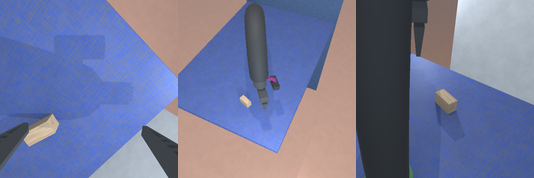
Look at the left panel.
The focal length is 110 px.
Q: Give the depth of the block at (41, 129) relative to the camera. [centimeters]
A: 22.0 cm
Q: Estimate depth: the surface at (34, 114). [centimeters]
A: 25.1 cm
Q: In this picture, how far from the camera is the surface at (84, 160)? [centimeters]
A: 28.0 cm
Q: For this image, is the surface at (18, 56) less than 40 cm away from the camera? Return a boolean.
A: true
